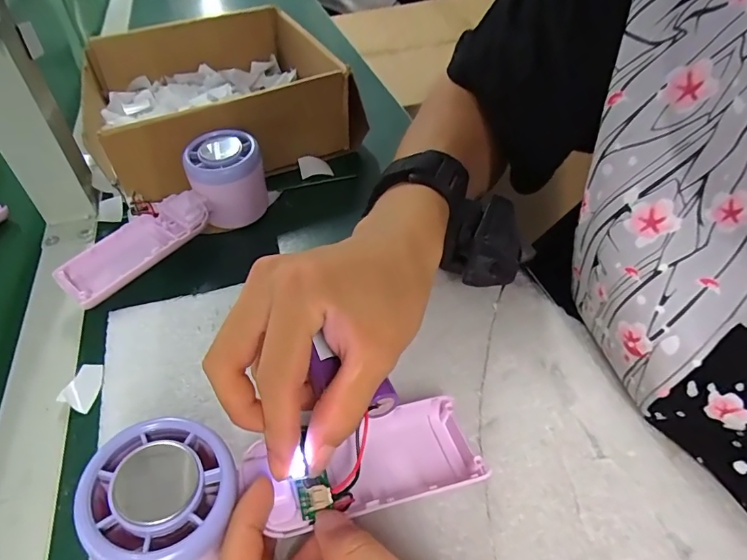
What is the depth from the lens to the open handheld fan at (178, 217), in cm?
33.3
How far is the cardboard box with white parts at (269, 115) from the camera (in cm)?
44.1
